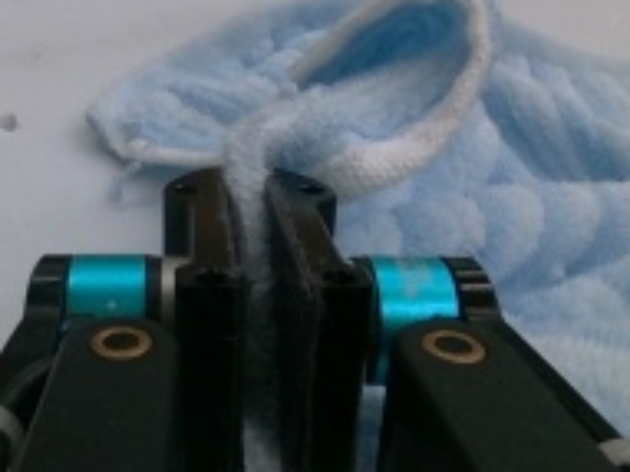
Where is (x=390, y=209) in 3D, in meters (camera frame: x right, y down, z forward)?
(0.016, -0.006, 0.169)

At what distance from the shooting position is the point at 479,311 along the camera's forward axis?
0.088m

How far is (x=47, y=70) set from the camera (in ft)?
0.659

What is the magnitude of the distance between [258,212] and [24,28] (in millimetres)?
149

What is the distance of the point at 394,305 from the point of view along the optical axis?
0.085 meters

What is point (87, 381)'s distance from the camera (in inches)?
2.49

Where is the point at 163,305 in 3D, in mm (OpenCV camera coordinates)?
(-18, 8, 82)

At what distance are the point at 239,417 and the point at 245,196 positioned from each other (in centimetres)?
3.6

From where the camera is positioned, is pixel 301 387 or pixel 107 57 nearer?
pixel 301 387

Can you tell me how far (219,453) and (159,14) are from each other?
0.195 metres

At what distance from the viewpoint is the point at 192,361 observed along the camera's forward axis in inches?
3.14

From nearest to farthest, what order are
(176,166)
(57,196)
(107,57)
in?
1. (57,196)
2. (176,166)
3. (107,57)

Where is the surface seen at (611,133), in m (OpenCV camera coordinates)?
(0.083, -0.030, 0.224)

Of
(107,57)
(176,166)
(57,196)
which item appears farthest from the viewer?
(107,57)

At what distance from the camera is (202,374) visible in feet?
0.263

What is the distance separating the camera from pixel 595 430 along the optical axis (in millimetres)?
73

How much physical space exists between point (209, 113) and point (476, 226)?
0.076 m

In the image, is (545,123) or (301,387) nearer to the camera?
(301,387)

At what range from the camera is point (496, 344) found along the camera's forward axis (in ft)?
0.252

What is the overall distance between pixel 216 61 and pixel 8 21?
0.068 meters

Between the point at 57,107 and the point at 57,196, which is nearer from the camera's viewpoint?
the point at 57,196

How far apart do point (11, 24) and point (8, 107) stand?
0.043 meters

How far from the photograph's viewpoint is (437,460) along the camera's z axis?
2.64 inches
